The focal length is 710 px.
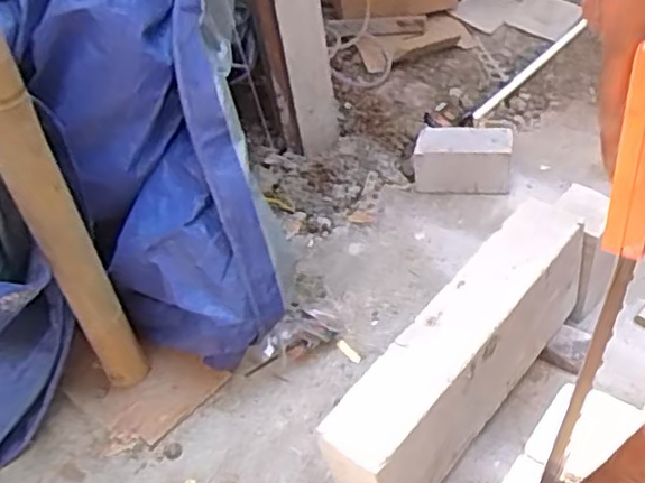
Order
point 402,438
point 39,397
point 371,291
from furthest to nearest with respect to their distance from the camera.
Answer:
1. point 371,291
2. point 39,397
3. point 402,438

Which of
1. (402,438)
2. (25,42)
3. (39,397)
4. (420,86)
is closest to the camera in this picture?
(402,438)

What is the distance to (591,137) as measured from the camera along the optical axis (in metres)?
1.477

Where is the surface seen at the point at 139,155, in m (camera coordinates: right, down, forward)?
(-0.252, -0.119, 1.065)

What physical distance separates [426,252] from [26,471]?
2.439 ft

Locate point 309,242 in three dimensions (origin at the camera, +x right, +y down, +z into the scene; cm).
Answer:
(-2.2, 0.4, 139.7)

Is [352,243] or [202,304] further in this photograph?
[352,243]

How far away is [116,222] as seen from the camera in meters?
1.094

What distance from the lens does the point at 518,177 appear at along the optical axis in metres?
1.419

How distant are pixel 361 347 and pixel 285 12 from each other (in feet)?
2.180

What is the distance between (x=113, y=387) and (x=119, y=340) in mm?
94

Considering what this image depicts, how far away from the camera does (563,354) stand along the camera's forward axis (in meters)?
1.086

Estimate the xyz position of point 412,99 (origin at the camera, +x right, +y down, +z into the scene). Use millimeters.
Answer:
(214, -330, 1663)

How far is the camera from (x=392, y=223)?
139.2cm

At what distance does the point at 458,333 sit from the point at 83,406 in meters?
0.624

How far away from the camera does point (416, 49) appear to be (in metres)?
1.764

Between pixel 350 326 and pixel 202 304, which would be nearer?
pixel 202 304

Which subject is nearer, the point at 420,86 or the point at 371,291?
the point at 371,291

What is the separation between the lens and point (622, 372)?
1.062 metres

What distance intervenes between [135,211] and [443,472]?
585 millimetres

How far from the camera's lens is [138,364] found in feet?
3.854

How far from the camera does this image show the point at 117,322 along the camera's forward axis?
1125mm

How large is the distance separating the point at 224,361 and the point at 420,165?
554mm
